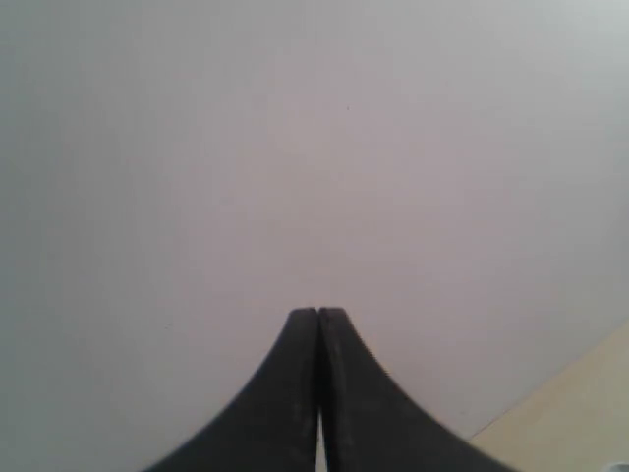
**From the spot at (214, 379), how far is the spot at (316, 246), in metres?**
My estimate is 0.20 m.

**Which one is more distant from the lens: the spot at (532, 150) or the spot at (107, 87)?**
The spot at (532, 150) is the farther one.

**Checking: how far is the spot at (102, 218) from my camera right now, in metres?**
0.51 m from the camera.

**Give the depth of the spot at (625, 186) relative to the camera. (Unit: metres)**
About 0.89 m.

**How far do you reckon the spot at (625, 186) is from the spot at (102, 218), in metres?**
0.88 m

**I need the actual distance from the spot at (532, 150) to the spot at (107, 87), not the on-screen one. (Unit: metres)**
Estimated: 0.63 m.

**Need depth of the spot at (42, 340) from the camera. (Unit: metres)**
0.49 m or so.

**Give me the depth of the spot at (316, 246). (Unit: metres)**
It's roughly 0.62 m from the lens.

